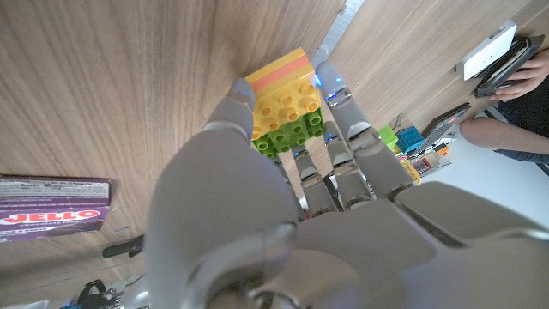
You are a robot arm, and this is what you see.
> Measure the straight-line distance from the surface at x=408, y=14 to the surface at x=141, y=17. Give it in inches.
9.5in
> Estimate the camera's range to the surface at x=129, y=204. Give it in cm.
29.8cm
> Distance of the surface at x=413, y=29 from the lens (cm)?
21.7cm
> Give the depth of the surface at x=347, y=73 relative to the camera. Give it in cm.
23.6cm
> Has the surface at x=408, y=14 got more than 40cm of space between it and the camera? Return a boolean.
false
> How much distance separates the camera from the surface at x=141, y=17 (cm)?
12.3cm
